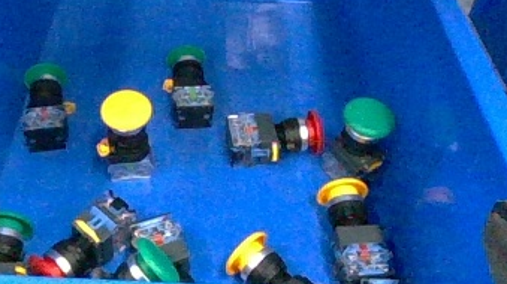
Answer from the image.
how much distance between gripper fingers and the yellow button at (127, 108)
I need it in m.
Answer:
0.386
